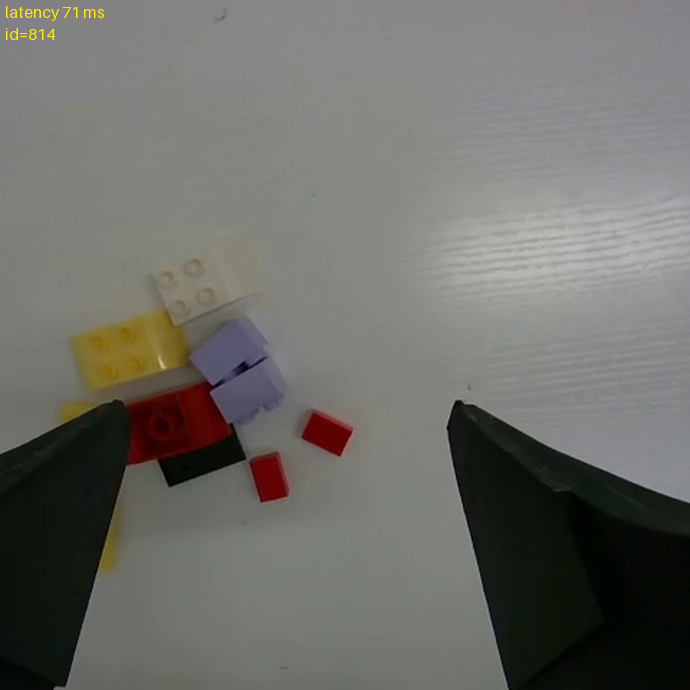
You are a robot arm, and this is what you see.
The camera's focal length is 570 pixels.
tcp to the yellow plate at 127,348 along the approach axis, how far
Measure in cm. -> 10.9cm
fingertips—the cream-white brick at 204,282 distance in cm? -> 16.7cm
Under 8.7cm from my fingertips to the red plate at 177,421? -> No
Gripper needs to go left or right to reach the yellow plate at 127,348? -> Left
